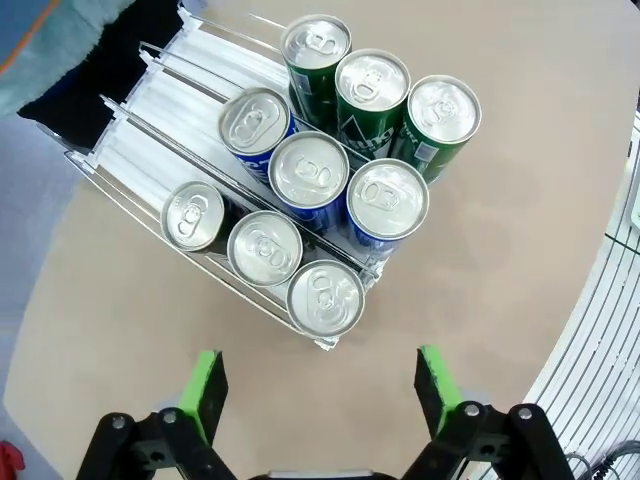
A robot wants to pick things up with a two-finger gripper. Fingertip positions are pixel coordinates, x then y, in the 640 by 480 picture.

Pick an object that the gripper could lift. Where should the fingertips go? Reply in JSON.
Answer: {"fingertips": [[279, 310], [323, 242]]}

